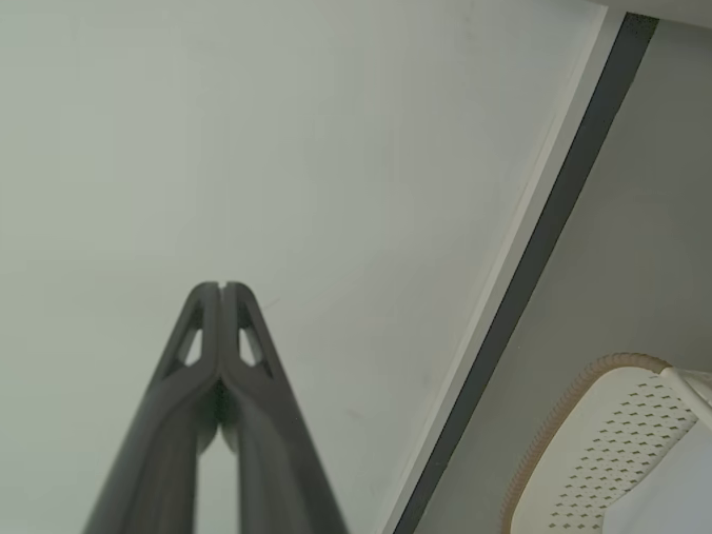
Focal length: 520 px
Prompt: Between pixel (322, 352) and pixel (576, 302), what's the distance? Use cm. Tell me briefly.
Response: About 33.0 centimetres apart.

Prompt: Of pixel (0, 26) and pixel (322, 352), which one is farther from the camera? Answer in a sentence.
Response: I think pixel (322, 352).

Prompt: Pixel (386, 60) or pixel (95, 380), which one's closer? Answer in a sentence.
Response: It looks like pixel (386, 60) is nearer.

Prompt: Can you tell how far pixel (710, 397) is from the camera? Use cm. Tell me briefly.
Response: About 39.4 centimetres from the camera.

Prompt: Range to pixel (576, 302)? Use cm. Answer in a sentence.
Response: It's about 71.9 centimetres away.

Prompt: Give me the direct distance from pixel (710, 397) to pixel (0, 26). Use cm. Tell me briefly.
Response: Estimated: 65.4 centimetres.

